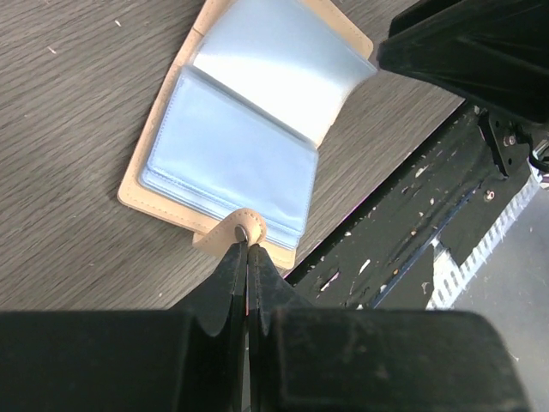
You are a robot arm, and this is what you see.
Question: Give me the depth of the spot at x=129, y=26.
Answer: It's about 7.2 inches away.

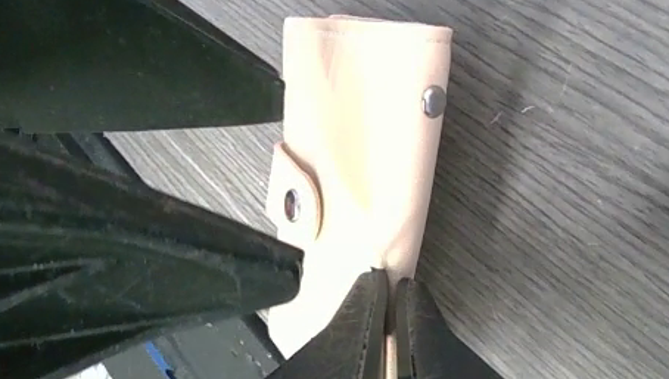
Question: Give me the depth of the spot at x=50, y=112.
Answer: It's about 5.9 inches away.

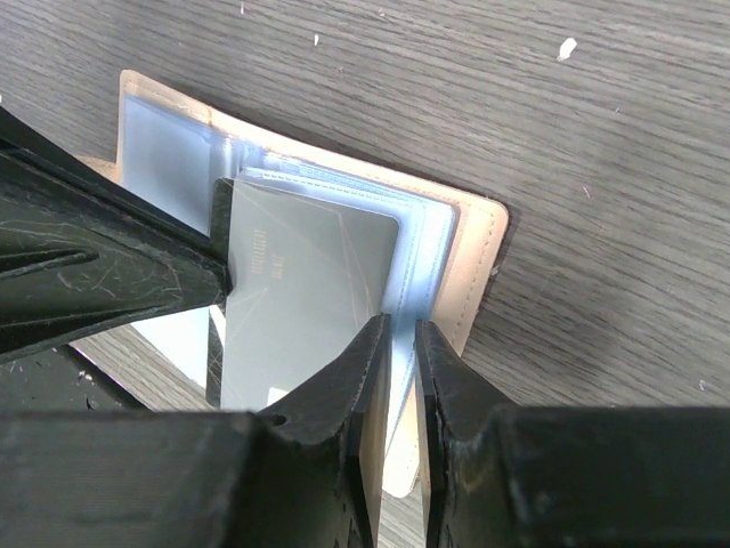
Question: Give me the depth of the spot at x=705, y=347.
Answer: It's about 4.5 inches away.

